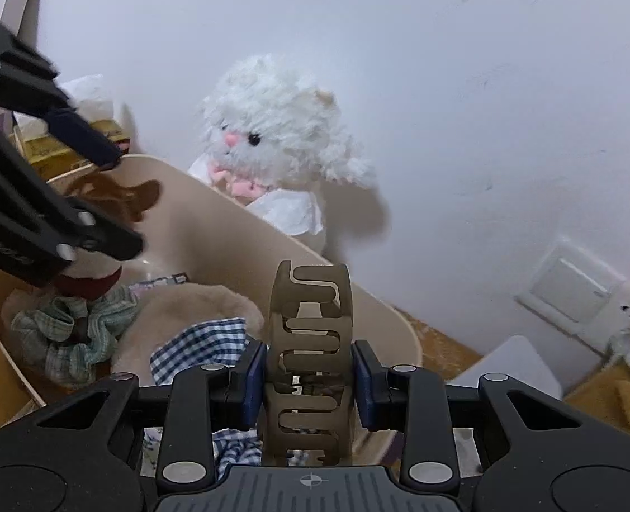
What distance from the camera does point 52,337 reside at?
0.231 meters

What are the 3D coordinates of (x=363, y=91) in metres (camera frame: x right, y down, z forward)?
(0.046, -0.156, 0.373)

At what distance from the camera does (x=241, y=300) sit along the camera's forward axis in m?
0.302

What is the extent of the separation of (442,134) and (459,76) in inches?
2.29

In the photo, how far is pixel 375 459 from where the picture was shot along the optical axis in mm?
187

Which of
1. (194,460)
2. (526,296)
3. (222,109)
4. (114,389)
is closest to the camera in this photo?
(194,460)

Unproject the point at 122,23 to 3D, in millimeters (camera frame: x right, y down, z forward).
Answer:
(-252, -304, 439)

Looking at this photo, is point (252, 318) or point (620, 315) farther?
point (620, 315)

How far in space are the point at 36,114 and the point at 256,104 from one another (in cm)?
17.6

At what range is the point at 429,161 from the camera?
0.380 meters

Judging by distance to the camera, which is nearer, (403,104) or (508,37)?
(508,37)

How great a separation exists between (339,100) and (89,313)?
0.965 feet

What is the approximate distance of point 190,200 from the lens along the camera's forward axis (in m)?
0.349

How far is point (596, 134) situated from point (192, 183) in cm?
35.8

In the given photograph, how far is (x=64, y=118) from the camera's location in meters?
0.183

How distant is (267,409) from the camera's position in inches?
4.57

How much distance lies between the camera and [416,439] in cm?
6.7

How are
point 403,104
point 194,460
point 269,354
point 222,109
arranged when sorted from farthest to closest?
point 403,104, point 222,109, point 269,354, point 194,460

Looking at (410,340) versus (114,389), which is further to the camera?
(410,340)

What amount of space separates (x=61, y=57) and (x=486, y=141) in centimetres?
61.8

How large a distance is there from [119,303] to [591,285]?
0.426 m

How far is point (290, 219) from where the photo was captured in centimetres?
34.2

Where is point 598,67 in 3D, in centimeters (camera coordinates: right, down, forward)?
(24.1, -15.9, 26.6)
